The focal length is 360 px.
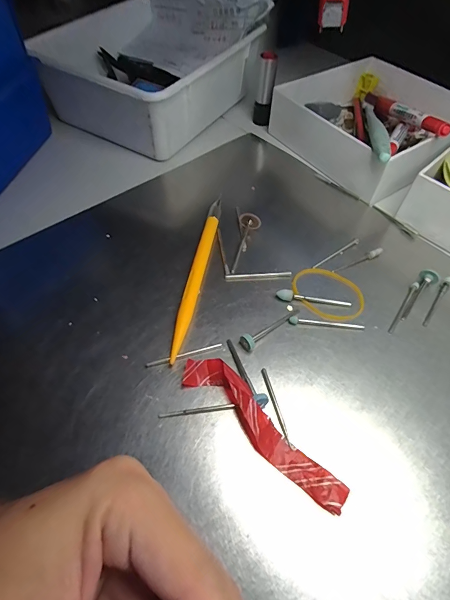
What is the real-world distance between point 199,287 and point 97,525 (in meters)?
0.14

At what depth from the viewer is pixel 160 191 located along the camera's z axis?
31.5 cm

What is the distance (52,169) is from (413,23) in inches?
20.29

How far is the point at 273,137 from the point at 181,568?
0.34 meters

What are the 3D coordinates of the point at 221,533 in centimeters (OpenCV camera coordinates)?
(-0.2, 10.0, 15.3)

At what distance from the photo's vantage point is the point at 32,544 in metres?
0.10

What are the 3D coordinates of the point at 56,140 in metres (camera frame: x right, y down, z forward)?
(-0.162, -0.153, 0.342)

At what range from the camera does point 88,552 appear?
0.334 ft

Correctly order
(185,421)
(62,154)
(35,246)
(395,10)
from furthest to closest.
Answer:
(395,10) → (62,154) → (35,246) → (185,421)

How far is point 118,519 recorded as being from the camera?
0.10m

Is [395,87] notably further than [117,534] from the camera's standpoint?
Yes

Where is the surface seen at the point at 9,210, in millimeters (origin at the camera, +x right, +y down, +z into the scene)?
(-183, -76, 301)

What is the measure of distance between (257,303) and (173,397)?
0.259 feet

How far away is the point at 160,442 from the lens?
174mm

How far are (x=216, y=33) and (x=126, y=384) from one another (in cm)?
36.1

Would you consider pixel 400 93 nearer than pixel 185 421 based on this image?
No

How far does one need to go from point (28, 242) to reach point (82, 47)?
21.1cm

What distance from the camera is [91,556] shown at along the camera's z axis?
4.00 inches

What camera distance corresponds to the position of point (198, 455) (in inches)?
6.74

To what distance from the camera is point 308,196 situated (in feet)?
1.10

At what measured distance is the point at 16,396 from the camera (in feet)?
0.62

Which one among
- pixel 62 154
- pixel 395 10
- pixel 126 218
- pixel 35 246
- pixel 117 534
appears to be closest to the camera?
pixel 117 534

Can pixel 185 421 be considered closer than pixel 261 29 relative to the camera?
Yes
